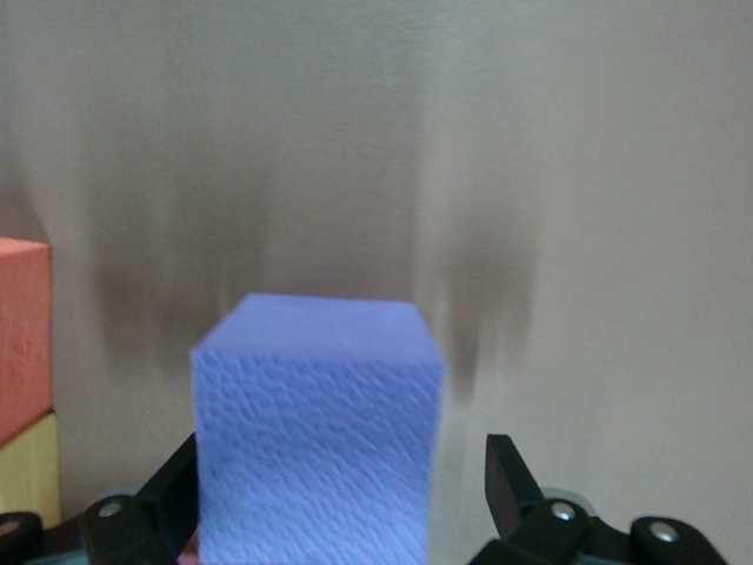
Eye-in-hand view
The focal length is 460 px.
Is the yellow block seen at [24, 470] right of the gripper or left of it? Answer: left
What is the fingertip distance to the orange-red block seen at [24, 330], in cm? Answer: 11.8 centimeters
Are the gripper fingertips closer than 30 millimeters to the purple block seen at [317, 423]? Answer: no
